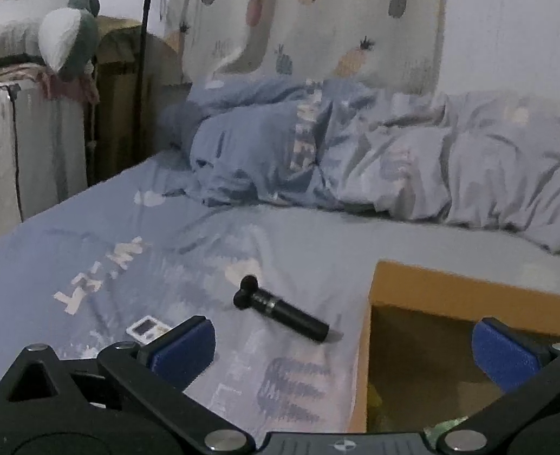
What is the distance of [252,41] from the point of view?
4.538ft

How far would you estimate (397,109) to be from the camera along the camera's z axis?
1222 millimetres

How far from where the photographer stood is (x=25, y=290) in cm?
56.6

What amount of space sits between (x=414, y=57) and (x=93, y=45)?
40.70 inches

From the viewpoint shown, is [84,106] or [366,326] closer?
[366,326]

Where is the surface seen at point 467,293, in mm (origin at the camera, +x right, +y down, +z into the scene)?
(199, 72, 396)

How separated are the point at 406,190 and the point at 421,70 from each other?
63.2 cm

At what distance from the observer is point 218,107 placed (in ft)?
4.048

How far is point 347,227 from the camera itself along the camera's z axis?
0.869 m

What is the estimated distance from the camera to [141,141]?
1528 mm

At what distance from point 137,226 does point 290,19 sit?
0.981 metres

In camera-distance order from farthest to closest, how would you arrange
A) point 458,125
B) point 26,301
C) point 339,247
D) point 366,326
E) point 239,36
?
point 239,36 → point 458,125 → point 339,247 → point 26,301 → point 366,326

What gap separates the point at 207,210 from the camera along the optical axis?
2.975ft

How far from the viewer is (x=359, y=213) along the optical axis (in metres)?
0.952

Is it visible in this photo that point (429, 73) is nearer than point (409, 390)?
No

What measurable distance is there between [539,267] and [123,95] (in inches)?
56.93

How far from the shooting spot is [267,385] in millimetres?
449

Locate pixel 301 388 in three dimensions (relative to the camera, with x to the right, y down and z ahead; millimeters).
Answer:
(21, 188, 448)

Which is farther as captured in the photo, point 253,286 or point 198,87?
point 198,87

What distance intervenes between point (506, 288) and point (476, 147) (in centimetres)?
71.5

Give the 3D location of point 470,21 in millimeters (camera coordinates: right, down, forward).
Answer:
(637, -728, 1167)

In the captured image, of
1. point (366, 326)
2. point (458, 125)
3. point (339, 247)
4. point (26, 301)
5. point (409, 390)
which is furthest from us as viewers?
point (458, 125)

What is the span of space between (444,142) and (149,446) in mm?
1063
